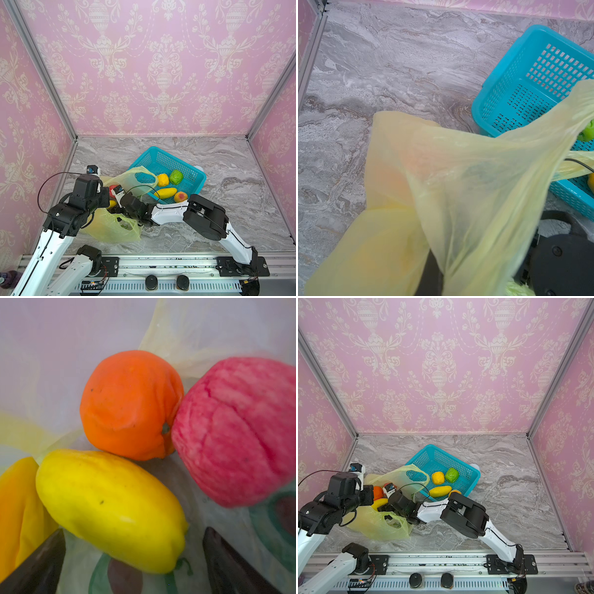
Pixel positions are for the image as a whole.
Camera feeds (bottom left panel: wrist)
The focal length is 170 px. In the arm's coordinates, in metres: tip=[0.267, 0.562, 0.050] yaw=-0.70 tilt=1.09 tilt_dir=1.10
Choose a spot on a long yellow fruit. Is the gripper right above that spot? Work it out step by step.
Long yellow fruit: at (112, 510)
Going straight down, the gripper lands at: (130, 537)
Gap right in the image: about 0.001 m
Gap up in the image: about 0.008 m
Image right, in the arm's axes = (cos(yaw), sin(yaw)) = (cos(-0.70), sin(-0.70)) = (0.765, -0.644)
Image up, in the arm's axes = (-sin(yaw), cos(yaw)) = (0.644, 0.765)
Move = gap right * image right + gap up * image up = 0.001 * (0.765, -0.644) + 0.008 * (0.644, 0.765) = (0.006, 0.005) m
Target = tip + move = (0.267, 0.562) + (0.006, 0.005) = (0.273, 0.567) m
Distance to move = sqrt(0.006^2 + 0.005^2) = 0.008 m
Lined up (within 0.02 m)? 0.008 < 0.02, so yes
